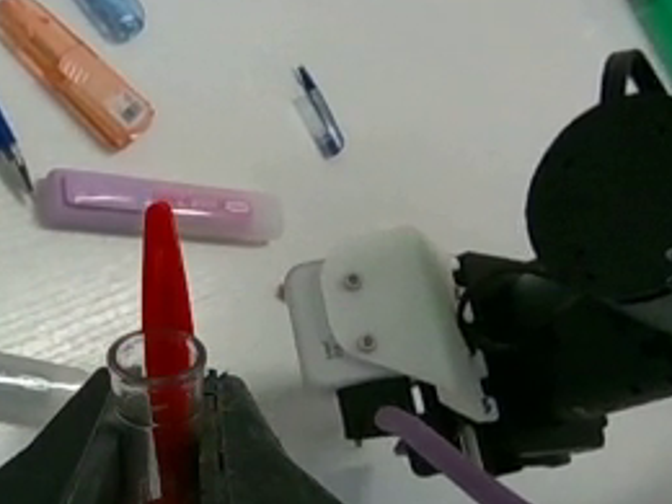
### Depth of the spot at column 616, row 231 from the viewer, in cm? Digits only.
27.4

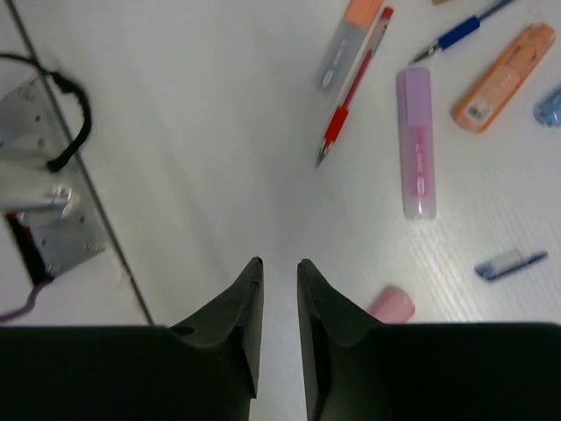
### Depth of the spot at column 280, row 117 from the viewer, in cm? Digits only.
30.4

